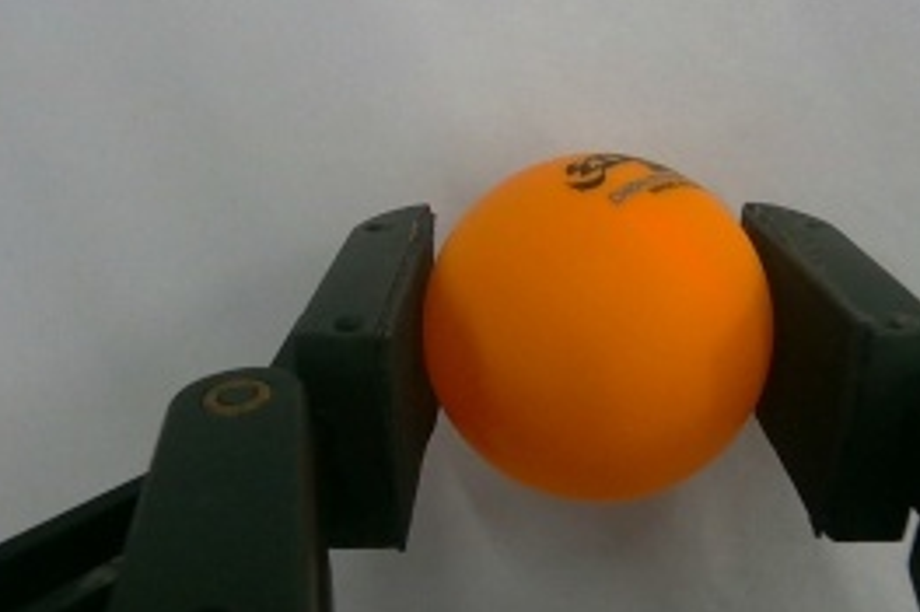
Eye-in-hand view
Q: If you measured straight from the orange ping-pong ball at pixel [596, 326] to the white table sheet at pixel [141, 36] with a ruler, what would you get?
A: 8.4 cm
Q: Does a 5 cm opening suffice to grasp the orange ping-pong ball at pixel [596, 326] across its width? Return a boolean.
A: true
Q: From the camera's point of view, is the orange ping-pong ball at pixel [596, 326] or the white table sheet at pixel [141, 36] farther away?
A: the white table sheet
